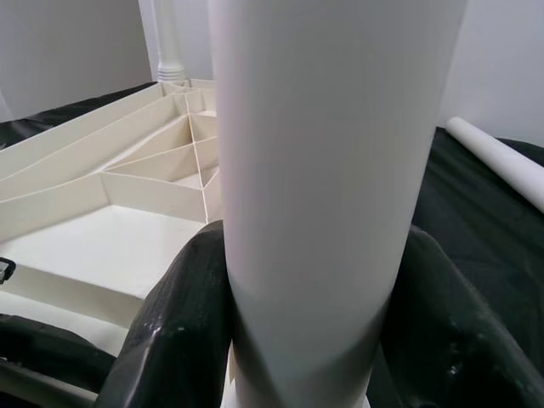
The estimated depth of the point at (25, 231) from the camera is 11 inches.
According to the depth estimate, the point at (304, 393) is 3 inches from the camera.
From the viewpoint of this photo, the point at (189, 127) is 14 inches away.
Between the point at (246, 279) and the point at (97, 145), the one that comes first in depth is the point at (246, 279).
